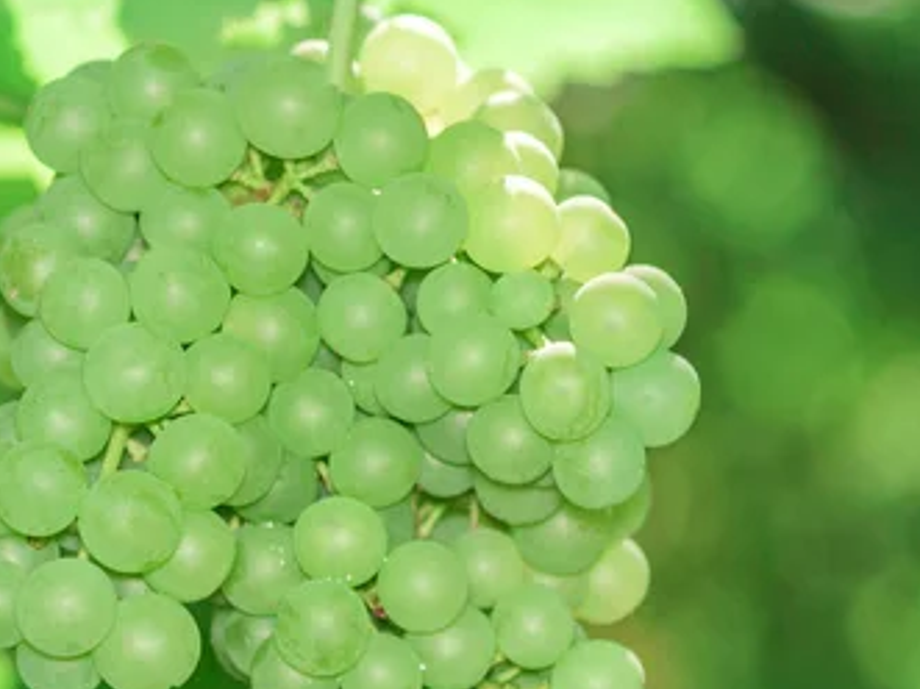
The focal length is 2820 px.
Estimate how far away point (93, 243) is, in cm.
36.4
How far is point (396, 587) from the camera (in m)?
0.360
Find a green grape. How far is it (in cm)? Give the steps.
Position in the image: (287, 106)
Endpoints: (237, 79), (334, 131)
Size in the image = sqrt((334 - 237)^2 + (131 - 79)^2) = 110 px
Actual size ≈ 1.4 cm
Depth = focal length * actual size / size in the image = 2820 * 1.4 / 110 = 35.9 cm
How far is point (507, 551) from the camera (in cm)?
37.5
